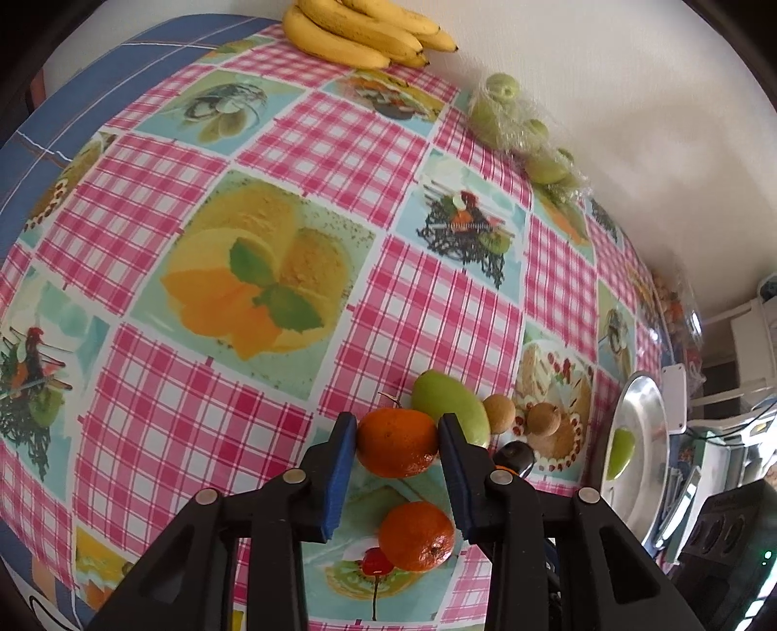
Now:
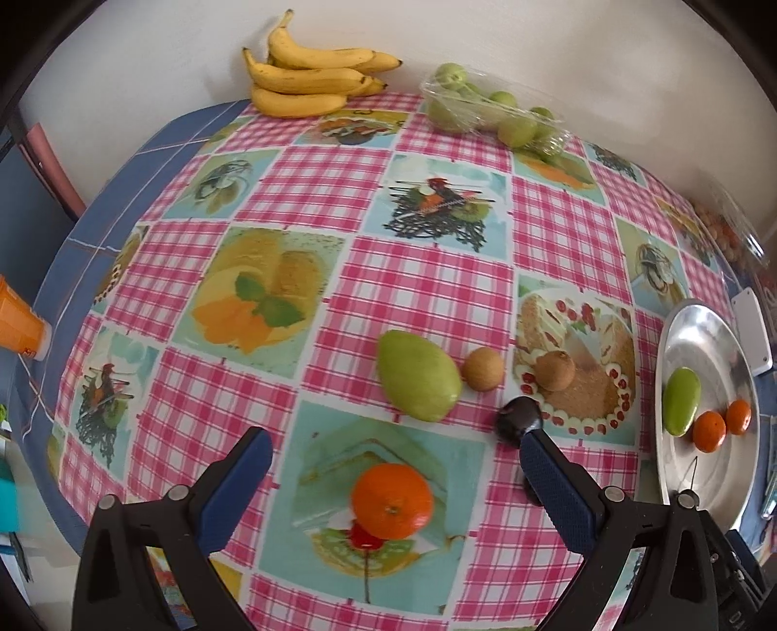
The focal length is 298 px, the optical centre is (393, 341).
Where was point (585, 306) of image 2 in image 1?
[566, 361]
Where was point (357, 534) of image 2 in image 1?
[370, 563]
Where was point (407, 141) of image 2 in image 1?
[444, 138]
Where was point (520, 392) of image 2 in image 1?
[513, 434]
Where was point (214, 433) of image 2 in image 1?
[198, 458]
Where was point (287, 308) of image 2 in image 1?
[302, 307]
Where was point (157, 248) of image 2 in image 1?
[121, 169]
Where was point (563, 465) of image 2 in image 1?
on the gripper
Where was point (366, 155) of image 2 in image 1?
[402, 136]
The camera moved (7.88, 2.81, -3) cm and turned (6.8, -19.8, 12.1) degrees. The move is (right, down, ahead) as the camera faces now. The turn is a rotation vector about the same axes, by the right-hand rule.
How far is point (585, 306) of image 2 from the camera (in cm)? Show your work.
In image 1: (566, 361)
Lens distortion: too large to triangulate
Estimated depth ≈ 19.8 cm
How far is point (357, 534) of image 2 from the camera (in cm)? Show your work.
In image 1: (370, 563)
Lens distortion: too large to triangulate
Estimated depth ≈ 14.2 cm
